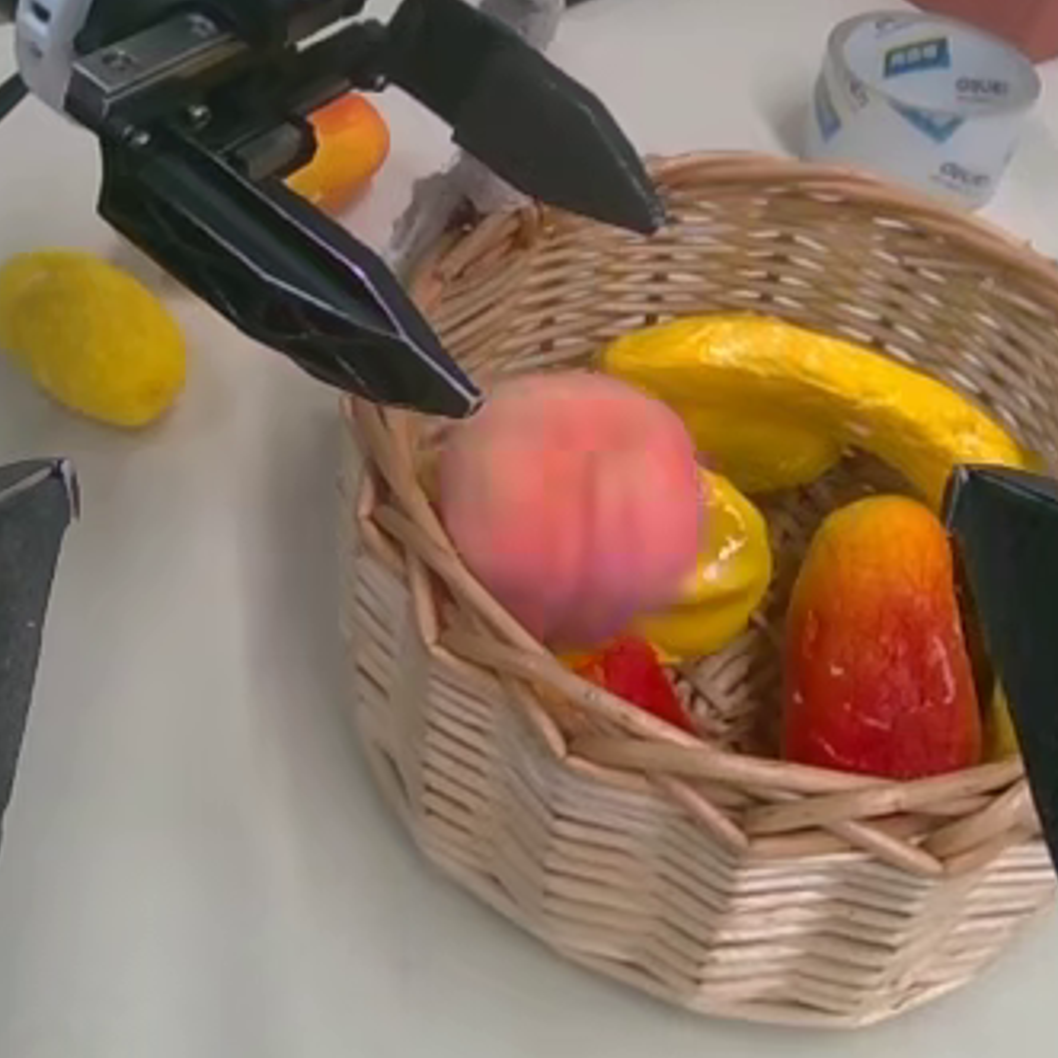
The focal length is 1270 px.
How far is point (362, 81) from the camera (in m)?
0.270
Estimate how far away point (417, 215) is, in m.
0.321
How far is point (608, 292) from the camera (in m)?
0.357
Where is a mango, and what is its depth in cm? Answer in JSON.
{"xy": [877, 672], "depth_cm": 28.8}
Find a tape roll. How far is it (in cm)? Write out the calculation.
Location: (906, 119)
Edges: (823, 71), (1021, 132)
Span in pixels = √((1021 − 823)² + (132 − 71)²) = 207 px
Actual span ≈ 7.9 cm
Distance = focal length × actual span ÷ span in pixels = 1270 × 7.9 ÷ 207 = 48.5 cm
